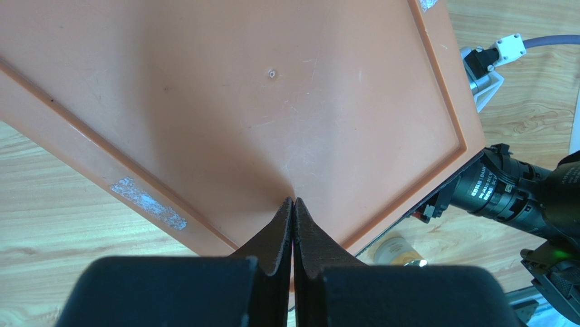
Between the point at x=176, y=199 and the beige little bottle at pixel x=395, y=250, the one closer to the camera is the point at x=176, y=199.
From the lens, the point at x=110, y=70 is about 103 mm away.
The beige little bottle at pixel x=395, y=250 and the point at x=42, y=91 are 396 mm apart.
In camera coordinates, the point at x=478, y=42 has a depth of 321 mm.
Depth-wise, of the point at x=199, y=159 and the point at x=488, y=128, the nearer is the point at x=199, y=159.
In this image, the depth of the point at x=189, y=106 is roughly 116 mm.
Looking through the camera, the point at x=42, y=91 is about 98 mm away.
